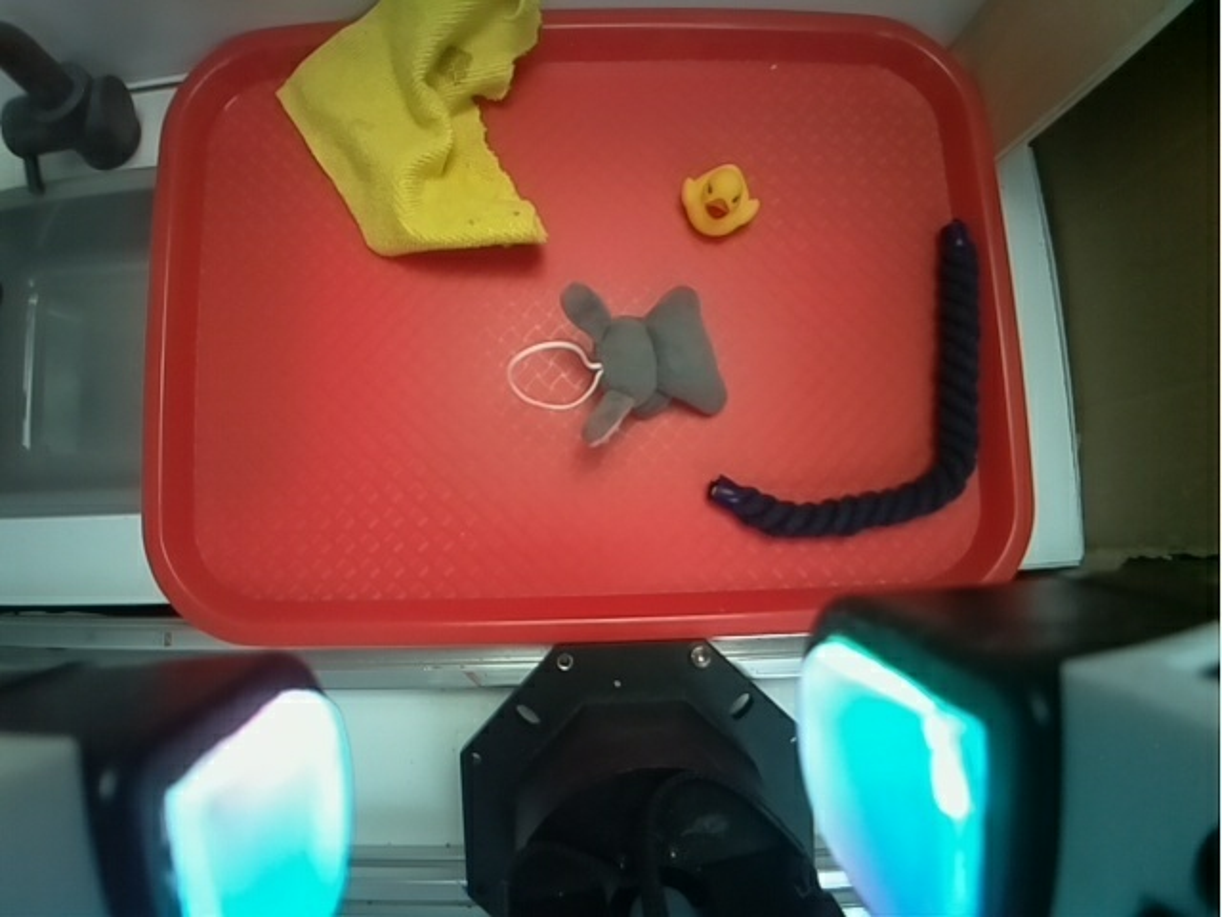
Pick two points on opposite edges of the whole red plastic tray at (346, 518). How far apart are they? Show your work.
Actual span ≈ 40.0 cm
Edges: (148, 337), (1013, 313)
Span in pixels = √((1013 − 148)² + (337 − 313)²) = 865 px
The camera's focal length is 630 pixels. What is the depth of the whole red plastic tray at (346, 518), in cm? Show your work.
Depth = focal length × actual span / span in pixels = 630 × 40.0 / 865 = 29.1 cm
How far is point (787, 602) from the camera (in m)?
0.27
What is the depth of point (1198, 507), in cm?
23.5
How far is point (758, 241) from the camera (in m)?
0.30
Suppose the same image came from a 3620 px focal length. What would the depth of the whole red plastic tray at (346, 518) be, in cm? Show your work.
Depth = focal length × actual span / span in pixels = 3620 × 40.0 / 865 = 167.4 cm
